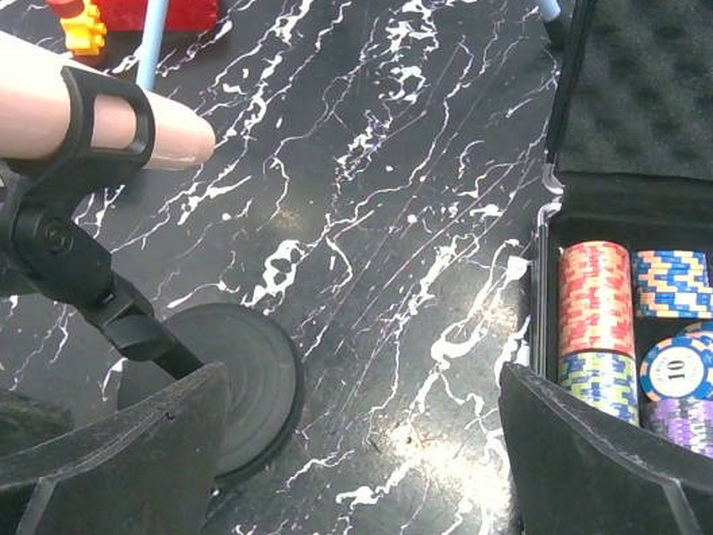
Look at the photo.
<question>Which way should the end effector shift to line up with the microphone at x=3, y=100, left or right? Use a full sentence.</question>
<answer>The lateral correction needed for the microphone at x=3, y=100 is to the left.</answer>
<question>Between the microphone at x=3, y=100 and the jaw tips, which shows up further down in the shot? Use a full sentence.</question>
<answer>The jaw tips are further down in the shot.</answer>
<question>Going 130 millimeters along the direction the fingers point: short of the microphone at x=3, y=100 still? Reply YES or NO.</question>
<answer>NO</answer>
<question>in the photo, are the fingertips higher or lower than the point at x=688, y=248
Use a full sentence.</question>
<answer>In the photo, the fingertips appear lower than the point at x=688, y=248.</answer>
